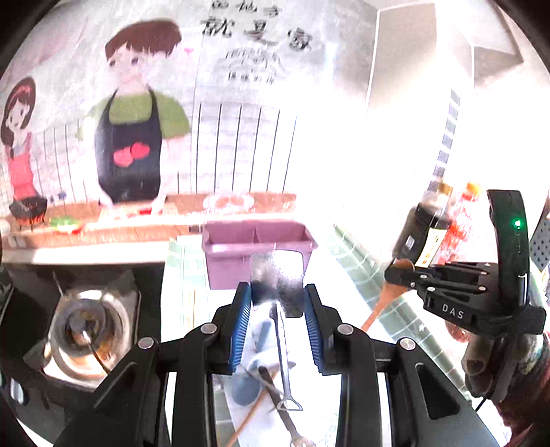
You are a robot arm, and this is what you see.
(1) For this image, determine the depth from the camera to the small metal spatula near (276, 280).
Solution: About 0.127 m.
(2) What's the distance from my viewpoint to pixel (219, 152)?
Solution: About 0.407 m.
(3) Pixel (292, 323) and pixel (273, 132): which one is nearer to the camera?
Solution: Pixel (292, 323).
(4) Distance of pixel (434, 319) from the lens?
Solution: About 0.352 m.
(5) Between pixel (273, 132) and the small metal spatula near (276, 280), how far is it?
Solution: About 0.379 m.
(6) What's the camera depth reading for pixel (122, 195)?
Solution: About 0.377 m.
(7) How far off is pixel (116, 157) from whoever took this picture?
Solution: About 0.330 m.
